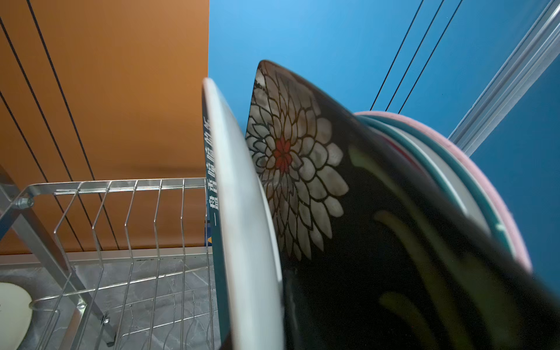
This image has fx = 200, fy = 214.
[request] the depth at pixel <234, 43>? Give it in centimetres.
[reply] The estimated depth of pixel <234, 43> from the camera is 29.4 centimetres.
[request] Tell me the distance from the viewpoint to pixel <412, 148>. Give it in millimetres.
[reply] Pixel <412, 148> sits 96 millimetres from the camera.
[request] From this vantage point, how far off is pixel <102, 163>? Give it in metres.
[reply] Looking through the camera, pixel <102, 163> is about 0.360 metres away.
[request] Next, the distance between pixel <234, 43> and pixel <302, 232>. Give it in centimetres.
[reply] Measured point to point, pixel <234, 43> and pixel <302, 232> are 28.8 centimetres apart.
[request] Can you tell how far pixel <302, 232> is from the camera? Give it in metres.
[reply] In camera coordinates, pixel <302, 232> has a depth of 0.112 metres.
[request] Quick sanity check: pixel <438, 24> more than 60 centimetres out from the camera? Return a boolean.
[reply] false
